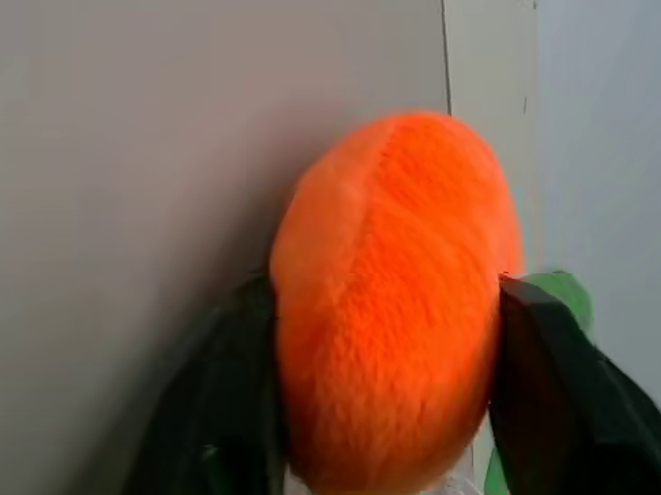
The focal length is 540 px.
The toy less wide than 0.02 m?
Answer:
Nope.
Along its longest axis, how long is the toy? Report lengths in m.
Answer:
0.062
